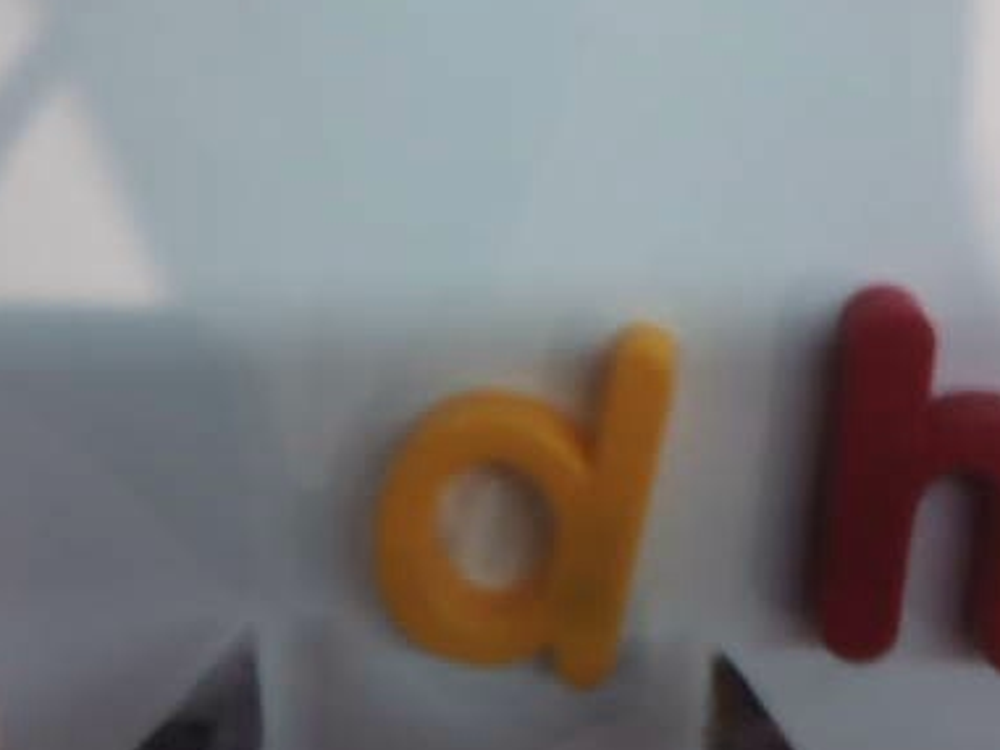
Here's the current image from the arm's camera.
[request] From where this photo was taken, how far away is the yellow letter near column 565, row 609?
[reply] 4 in.
